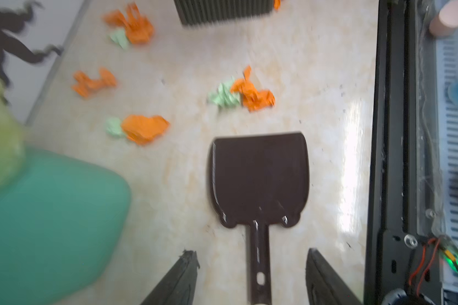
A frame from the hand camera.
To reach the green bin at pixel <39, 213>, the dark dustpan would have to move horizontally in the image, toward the left.
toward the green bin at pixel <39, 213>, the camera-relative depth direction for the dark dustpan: closer
